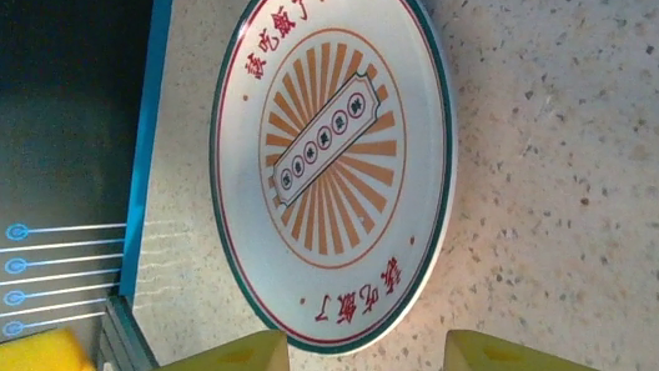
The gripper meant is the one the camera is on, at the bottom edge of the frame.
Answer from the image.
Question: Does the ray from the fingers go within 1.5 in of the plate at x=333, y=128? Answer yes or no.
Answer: Yes

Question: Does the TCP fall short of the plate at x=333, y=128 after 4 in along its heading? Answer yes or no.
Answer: Yes

